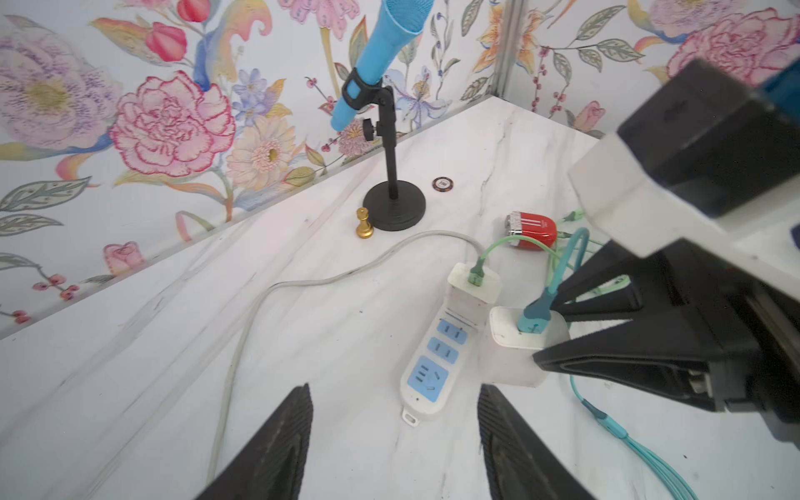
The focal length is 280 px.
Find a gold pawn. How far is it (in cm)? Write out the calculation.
Pixel: (365, 230)
Endpoints: (364, 207), (364, 238)
Span in pixels = 238 - 207 = 31 px
True span ≈ 4.8 cm
Depth = focal length * true span / span in pixels = 280 * 4.8 / 31 = 43.4 cm
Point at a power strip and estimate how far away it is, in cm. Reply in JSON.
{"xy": [451, 337], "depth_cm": 32.1}
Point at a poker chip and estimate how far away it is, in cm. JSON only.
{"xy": [443, 183], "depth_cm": 54.1}
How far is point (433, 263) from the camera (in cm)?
42.2
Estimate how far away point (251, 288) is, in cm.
40.9
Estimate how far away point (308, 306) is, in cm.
38.6
